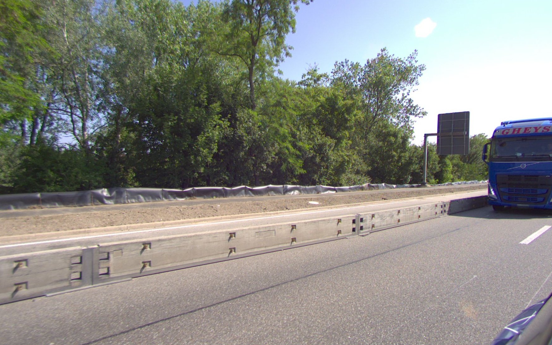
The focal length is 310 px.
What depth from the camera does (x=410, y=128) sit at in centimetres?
3649

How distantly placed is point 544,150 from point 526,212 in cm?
251

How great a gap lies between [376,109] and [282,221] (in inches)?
1176

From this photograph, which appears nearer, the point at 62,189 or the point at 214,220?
the point at 214,220

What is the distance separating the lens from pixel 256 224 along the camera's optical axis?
30.6ft

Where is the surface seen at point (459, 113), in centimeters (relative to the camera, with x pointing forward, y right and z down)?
(3315, 1905, -593)

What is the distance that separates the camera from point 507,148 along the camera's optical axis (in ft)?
46.5

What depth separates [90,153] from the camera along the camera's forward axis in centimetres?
1737

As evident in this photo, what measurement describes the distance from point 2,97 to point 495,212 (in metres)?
19.3

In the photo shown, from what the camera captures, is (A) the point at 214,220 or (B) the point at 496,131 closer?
(A) the point at 214,220

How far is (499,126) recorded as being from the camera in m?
13.7

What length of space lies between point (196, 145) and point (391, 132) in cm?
2389

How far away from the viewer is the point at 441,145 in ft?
113

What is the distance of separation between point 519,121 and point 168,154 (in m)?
16.2

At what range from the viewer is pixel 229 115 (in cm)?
1818

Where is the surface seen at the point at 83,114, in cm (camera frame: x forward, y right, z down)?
(1882, -1189, -347)

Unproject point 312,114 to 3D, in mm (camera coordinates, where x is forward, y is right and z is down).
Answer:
(23420, 2750, -4202)

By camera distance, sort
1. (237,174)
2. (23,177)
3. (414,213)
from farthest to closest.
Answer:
(237,174)
(23,177)
(414,213)

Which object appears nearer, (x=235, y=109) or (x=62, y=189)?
(x=62, y=189)

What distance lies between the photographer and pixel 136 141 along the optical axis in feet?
51.5

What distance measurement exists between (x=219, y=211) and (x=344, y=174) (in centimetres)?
2017

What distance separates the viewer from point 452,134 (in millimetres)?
33755

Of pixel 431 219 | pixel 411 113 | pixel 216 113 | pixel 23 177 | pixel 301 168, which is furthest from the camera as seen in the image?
pixel 411 113
